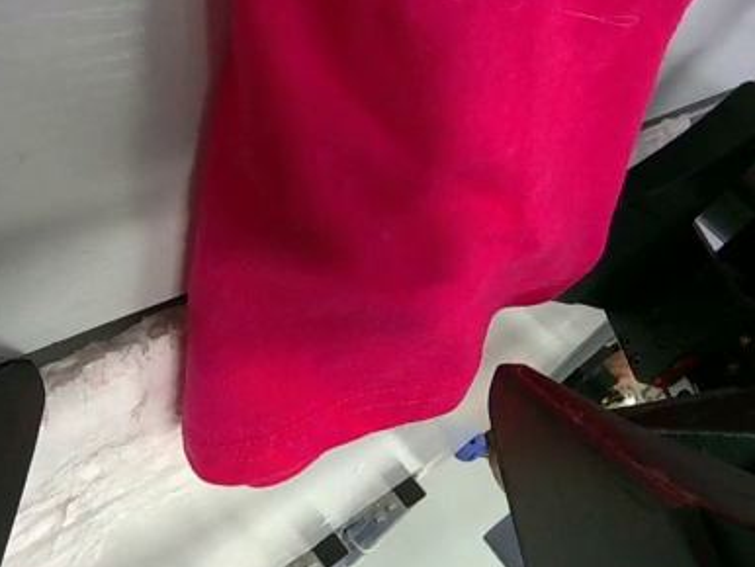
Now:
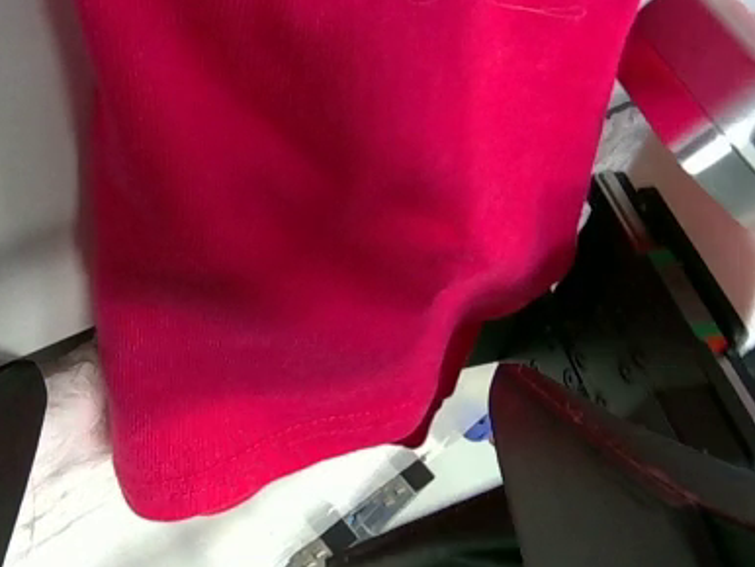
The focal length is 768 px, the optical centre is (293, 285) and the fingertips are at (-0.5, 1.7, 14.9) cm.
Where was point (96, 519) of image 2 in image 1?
[124, 506]
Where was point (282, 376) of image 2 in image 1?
[348, 346]
